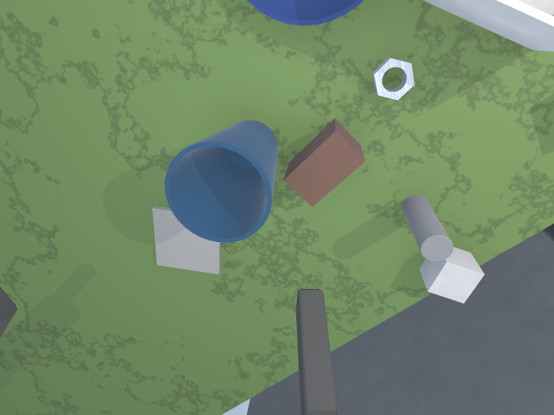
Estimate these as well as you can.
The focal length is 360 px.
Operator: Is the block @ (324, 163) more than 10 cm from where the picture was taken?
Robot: yes
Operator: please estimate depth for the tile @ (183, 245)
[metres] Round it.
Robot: approximately 0.35 m
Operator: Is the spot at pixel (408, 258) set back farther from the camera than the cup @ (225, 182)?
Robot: yes
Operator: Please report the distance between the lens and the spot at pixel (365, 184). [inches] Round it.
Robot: approximately 12 in
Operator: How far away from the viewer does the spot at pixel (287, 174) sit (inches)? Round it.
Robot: approximately 11 in
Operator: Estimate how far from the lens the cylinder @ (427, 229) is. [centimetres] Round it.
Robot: approximately 25 cm
